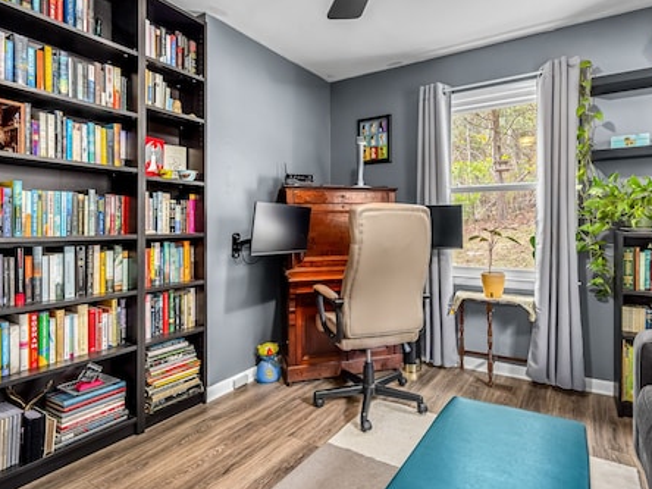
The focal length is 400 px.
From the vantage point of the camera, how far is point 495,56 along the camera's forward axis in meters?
3.01

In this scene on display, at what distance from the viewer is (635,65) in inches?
96.1

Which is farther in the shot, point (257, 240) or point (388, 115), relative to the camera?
point (388, 115)

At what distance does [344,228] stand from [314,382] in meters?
1.19

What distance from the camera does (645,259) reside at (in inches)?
89.4

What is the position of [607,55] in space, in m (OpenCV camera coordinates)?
(1.96, -1.32, 2.53)

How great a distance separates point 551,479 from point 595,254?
2.10m

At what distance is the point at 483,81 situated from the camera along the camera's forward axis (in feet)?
10.1

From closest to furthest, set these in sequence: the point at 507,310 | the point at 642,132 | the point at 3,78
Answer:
the point at 3,78, the point at 642,132, the point at 507,310

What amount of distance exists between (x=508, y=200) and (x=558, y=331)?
1088 mm

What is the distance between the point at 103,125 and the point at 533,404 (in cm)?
316

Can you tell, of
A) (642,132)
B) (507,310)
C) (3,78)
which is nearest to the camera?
(3,78)

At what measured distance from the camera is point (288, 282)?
2997mm

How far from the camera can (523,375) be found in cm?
297

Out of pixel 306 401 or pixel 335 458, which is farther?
pixel 306 401

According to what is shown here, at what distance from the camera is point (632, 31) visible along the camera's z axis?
2441 mm

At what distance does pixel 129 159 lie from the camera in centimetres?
240

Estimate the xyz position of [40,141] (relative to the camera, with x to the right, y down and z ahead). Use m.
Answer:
(-1.37, -0.50, 2.05)

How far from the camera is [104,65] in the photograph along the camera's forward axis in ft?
7.65

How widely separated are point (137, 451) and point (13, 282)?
3.40ft

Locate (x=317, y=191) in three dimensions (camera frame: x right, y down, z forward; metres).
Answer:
(-0.05, -0.42, 3.13)

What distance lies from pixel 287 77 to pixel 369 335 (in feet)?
7.71

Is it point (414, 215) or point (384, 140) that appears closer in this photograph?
point (414, 215)
